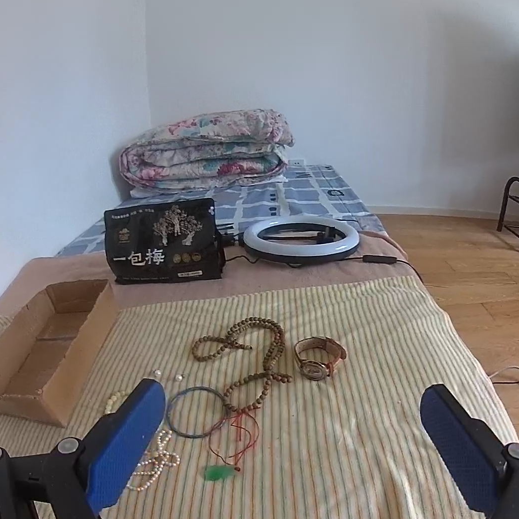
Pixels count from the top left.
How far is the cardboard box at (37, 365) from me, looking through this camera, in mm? About 356 mm from the camera.
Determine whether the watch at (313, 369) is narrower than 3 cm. No
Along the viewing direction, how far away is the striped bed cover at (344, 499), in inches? Close to 9.1 in.
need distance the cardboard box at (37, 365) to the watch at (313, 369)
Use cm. Around 42.5 cm.
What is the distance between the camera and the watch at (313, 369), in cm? That's 35.7 cm.
